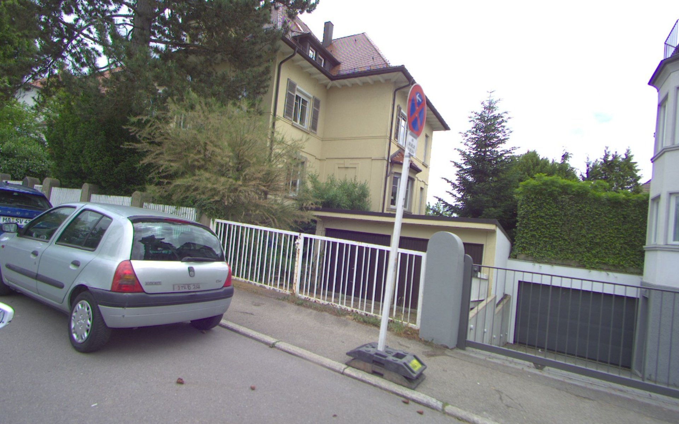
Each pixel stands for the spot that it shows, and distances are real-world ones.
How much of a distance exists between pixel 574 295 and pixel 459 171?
7.05m

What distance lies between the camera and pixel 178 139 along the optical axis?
29.7ft

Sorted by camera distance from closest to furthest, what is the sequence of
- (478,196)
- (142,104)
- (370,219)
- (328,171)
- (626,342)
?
(142,104) < (370,219) < (626,342) < (478,196) < (328,171)

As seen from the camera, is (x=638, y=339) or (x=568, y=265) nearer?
(x=638, y=339)

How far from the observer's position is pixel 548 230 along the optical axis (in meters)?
13.7

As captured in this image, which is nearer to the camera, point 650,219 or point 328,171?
point 650,219

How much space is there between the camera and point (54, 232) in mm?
3840

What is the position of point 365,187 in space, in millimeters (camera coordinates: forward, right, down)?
(15945, 1110, -1515)

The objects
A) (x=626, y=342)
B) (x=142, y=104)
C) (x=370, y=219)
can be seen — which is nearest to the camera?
(x=142, y=104)

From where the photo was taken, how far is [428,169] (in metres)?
23.0

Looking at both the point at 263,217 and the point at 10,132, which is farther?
the point at 10,132

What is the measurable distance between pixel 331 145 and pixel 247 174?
10.3m

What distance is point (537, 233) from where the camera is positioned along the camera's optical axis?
1394 centimetres

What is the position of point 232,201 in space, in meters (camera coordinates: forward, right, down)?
(8.08, -2.52, -0.44)

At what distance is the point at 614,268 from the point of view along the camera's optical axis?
41.2ft

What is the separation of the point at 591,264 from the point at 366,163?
10.2 m

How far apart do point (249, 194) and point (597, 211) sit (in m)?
12.6

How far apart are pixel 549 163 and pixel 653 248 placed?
34.7 feet

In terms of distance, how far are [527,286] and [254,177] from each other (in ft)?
37.7

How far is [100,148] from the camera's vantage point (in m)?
10.2

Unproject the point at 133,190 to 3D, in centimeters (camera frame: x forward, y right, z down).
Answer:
(1105, -657, -96)

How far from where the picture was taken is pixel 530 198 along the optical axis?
46.7 feet

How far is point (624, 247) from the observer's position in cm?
1260
